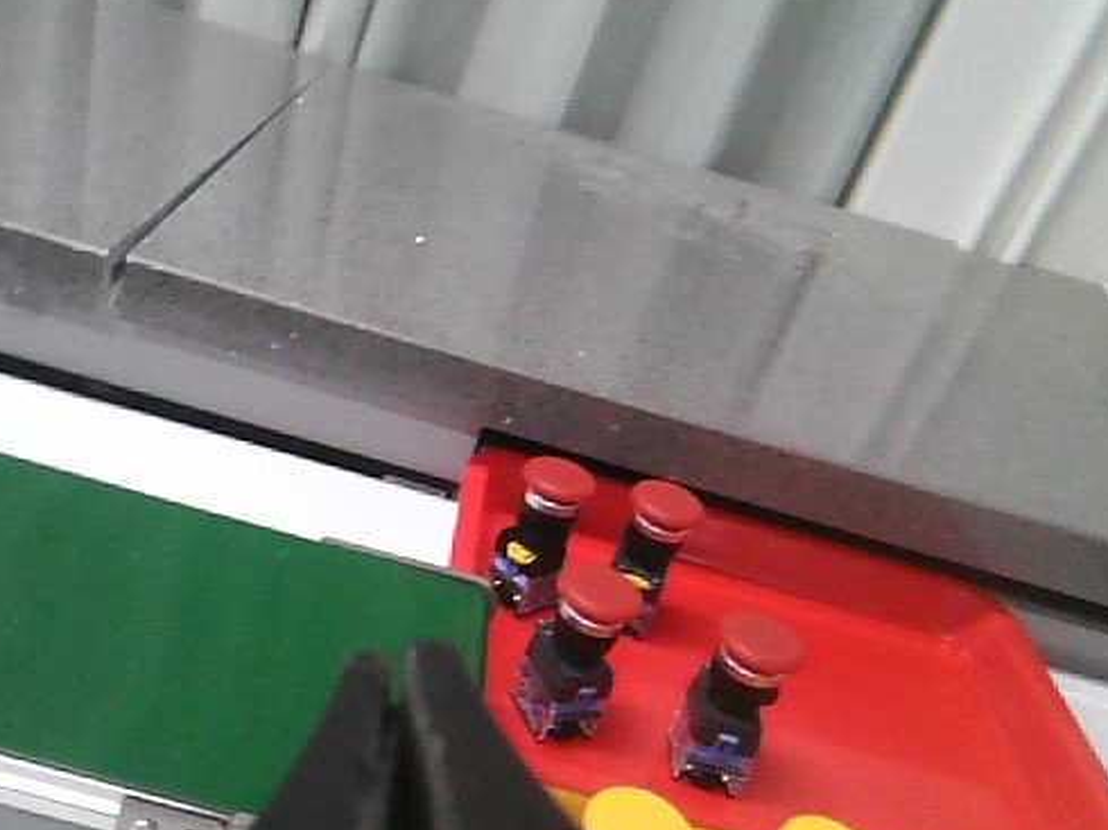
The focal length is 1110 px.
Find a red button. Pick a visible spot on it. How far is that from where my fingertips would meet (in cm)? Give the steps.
Where the fingertips would meet: at (420, 736), depth ≈ 11.7 cm
Red button: at (595, 591), depth ≈ 47.5 cm
Ahead = object depth - fingertip depth = 47.5 - 11.7 = 35.8 cm
Right of the fingertips ≈ 8.4 cm
Down from the fingertips ≈ 3.6 cm
Straight-line distance = sqrt(ahead^2 + right^2 + down^2) = sqrt(35.8^2 + 8.4^2 + 3.6^2) = 36.9 cm
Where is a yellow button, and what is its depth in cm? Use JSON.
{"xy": [636, 828], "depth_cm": 36.5}
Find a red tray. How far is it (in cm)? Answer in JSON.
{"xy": [923, 729], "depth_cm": 57.4}
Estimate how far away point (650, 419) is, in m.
0.610
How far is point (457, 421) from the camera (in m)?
0.630
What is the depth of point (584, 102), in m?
1.191
